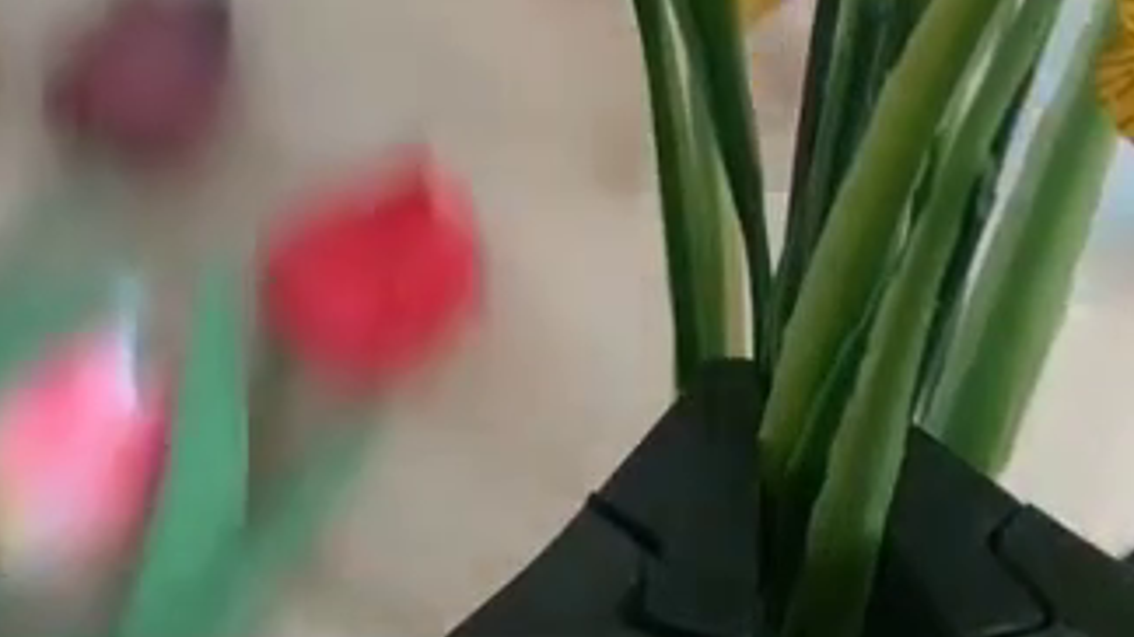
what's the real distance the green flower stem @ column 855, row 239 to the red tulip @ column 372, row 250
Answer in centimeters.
approx. 19.5 cm
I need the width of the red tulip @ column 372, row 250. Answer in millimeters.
approx. 52 mm
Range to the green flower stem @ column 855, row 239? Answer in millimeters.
approx. 85 mm
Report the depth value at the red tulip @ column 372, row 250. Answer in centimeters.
approx. 26.1 cm
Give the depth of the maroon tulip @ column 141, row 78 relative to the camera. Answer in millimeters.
approx. 278 mm
